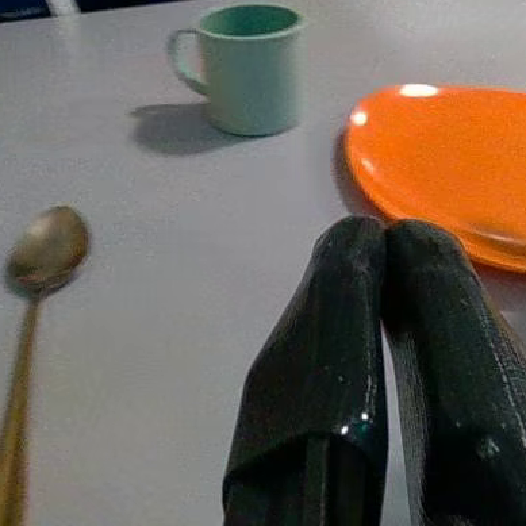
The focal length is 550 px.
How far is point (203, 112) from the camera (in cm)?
45.7
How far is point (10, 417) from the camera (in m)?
0.229
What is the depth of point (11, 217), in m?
0.340
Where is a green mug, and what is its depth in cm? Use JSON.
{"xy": [246, 42], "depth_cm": 38.2}
